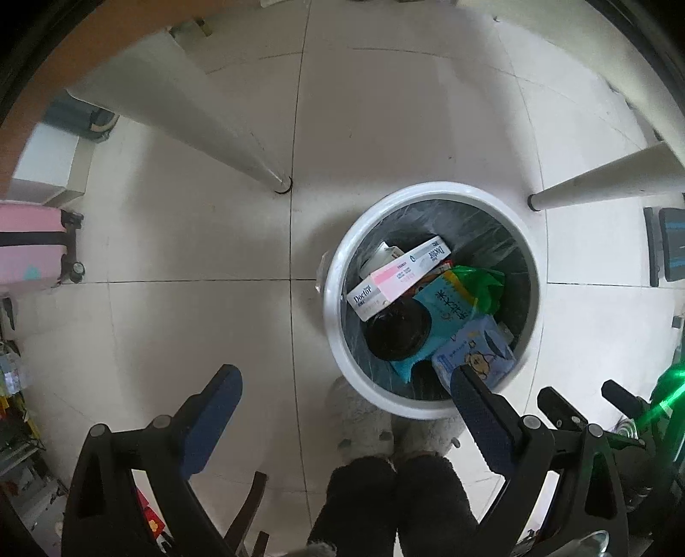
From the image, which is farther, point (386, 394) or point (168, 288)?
point (168, 288)

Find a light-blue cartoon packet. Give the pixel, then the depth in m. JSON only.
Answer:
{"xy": [475, 356], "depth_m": 0.258}

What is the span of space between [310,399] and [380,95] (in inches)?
27.77

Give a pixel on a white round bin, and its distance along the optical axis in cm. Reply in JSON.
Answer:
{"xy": [428, 189], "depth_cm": 24.7}

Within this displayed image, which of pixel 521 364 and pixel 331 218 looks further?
pixel 331 218

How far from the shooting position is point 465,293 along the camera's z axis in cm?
31.9

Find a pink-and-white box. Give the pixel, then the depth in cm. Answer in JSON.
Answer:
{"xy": [398, 274], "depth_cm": 28.2}

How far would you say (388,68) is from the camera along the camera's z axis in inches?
17.56

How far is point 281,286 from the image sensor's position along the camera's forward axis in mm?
527

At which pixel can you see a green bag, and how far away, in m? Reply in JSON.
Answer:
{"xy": [480, 279], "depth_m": 0.312}

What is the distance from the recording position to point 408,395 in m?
0.276

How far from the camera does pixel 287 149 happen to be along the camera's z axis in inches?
19.25

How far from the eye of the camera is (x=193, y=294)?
536mm

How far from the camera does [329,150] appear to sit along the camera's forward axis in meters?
0.484

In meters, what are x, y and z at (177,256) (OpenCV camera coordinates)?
(-0.395, -0.082, 0.528)

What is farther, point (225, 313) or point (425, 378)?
point (225, 313)

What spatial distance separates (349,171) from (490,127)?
14.37 inches

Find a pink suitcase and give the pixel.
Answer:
(30, 249)

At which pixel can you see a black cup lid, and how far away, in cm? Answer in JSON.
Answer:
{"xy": [398, 330], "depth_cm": 29.2}

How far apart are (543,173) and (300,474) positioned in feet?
3.314

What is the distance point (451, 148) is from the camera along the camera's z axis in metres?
0.468

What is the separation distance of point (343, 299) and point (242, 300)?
0.329 m

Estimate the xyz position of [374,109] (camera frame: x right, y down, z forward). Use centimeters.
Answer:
(6.8, -39.2, 46.5)
